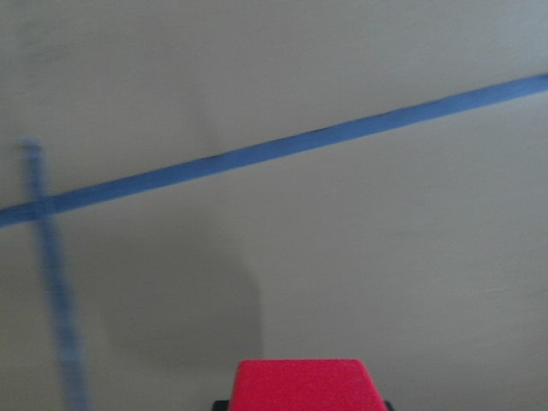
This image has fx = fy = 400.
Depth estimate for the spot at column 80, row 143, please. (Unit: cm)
Somewhere near 21.4 cm.
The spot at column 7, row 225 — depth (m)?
About 0.213 m from the camera.
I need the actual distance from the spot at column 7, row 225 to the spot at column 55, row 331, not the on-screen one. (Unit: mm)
~63 mm
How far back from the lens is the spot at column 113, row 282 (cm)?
Roughly 21.6 cm.
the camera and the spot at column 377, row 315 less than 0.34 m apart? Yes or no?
yes
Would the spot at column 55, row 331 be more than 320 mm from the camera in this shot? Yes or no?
no
